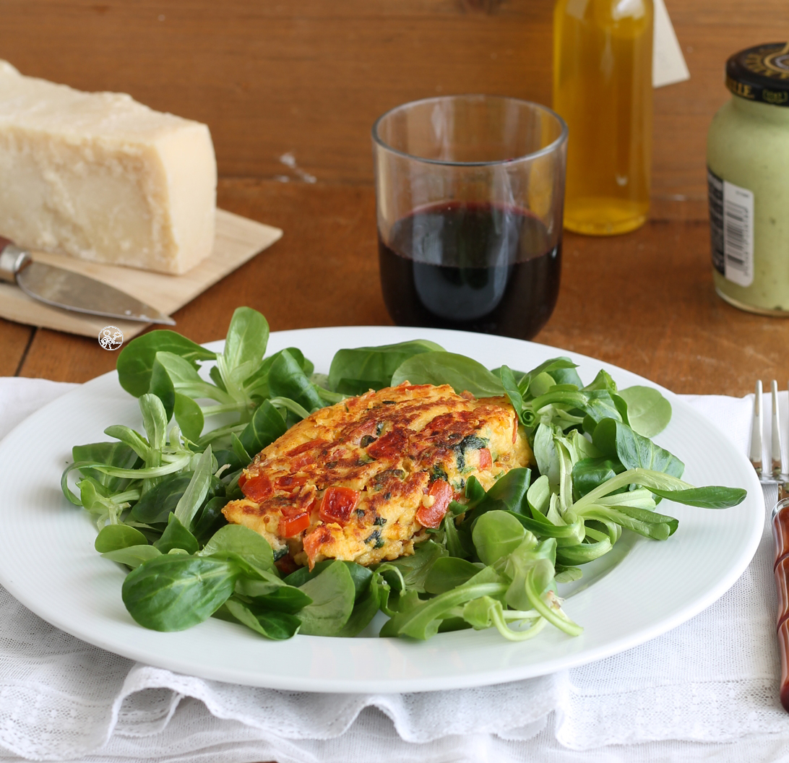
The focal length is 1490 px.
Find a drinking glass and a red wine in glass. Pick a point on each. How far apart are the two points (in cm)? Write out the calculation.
Drinking glass: at (470, 213), depth ≈ 61.1 cm
Red wine in glass: at (471, 269), depth ≈ 60.9 cm
Offset across the image ≈ 2.3 cm
Depth offset = 61.1 − 60.9 = 0.2 cm
Total distance = √(offset across the image² + depth offset²) = √(2.3² + 0.2²) = 2.3 cm
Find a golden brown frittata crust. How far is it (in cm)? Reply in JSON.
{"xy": [374, 472], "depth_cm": 48.4}
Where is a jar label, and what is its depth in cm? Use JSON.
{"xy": [730, 229], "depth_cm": 64.9}
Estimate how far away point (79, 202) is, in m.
0.708
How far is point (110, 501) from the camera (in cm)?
49.6
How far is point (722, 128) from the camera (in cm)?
63.6
